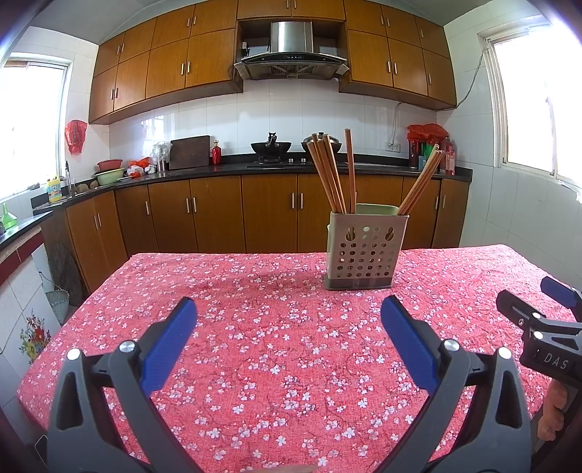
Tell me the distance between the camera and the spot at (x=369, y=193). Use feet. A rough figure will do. 5
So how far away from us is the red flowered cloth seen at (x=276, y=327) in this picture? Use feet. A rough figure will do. 1
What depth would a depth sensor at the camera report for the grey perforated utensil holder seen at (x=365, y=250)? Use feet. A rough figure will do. 1
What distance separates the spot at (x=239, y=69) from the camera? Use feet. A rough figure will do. 4
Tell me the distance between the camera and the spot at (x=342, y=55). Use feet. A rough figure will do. 5
